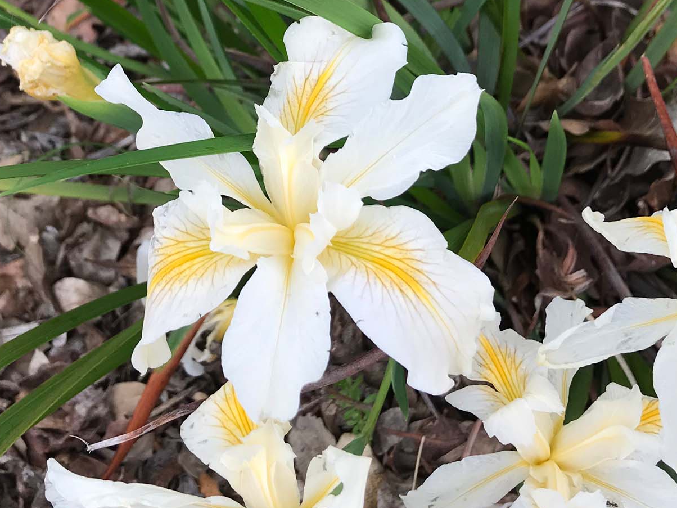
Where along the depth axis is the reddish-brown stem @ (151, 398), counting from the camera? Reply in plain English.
Somewhere near 0.269 m.

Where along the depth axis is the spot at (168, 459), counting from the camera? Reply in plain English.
Somewhere near 0.324 m.

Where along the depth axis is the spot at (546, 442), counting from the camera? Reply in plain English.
Somewhere near 0.220 m.

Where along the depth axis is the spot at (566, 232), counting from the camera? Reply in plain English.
Somewhere near 0.295 m.

